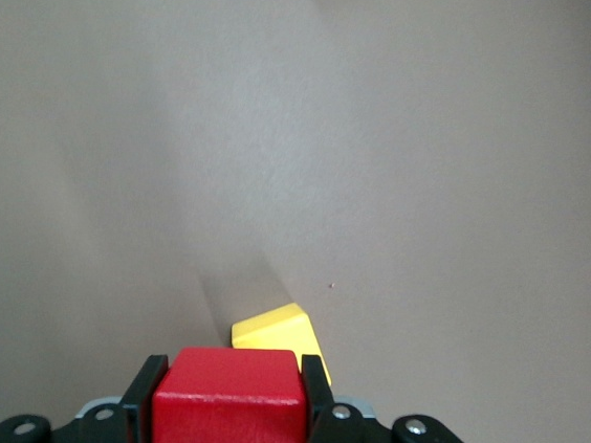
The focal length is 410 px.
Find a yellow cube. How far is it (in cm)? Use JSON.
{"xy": [284, 328], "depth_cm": 24.9}
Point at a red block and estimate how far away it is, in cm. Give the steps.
Position in the image: (228, 406)
Endpoints: (153, 408), (305, 408)
Size in the image = 305 − 153 = 152 px
Physical size ≈ 4.7 cm
Depth = focal length × physical size ÷ size in the image = 410 × 4.7 ÷ 152 = 12.7 cm
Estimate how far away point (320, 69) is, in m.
0.30
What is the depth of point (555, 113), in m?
0.32
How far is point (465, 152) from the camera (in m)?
0.31
